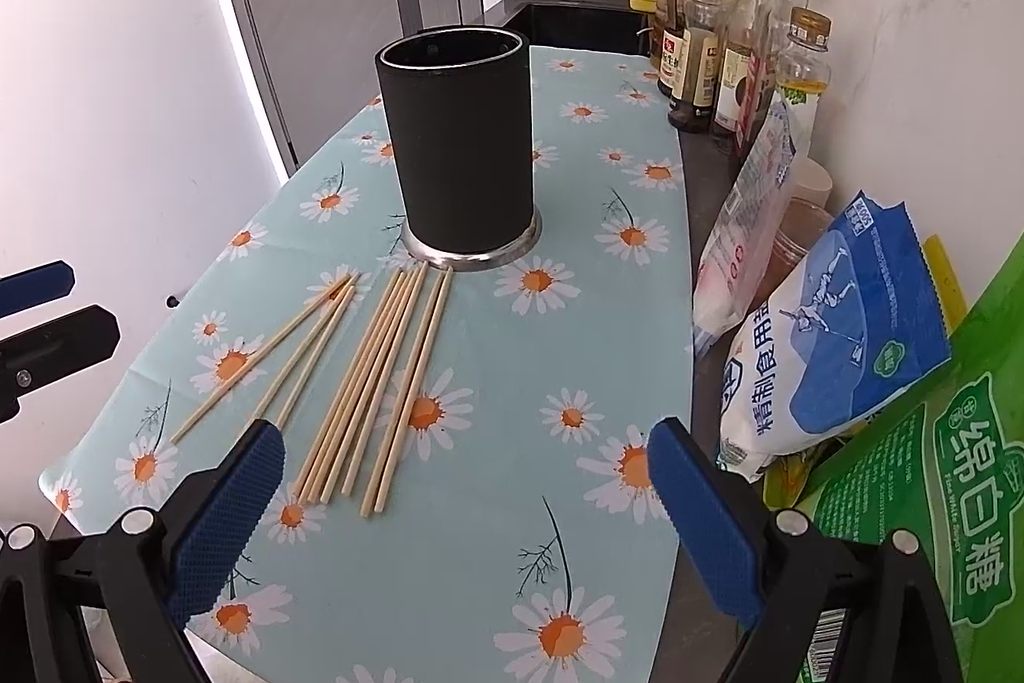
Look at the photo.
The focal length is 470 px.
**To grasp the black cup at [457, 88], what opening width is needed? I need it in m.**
Around 0.101 m across.

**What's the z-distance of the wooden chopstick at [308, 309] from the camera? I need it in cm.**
Depth: 35.5 cm.

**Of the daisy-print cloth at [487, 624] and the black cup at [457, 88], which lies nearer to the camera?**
The closer one is the daisy-print cloth.

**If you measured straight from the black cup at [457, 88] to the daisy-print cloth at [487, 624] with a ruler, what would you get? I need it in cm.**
roughly 30.3 cm

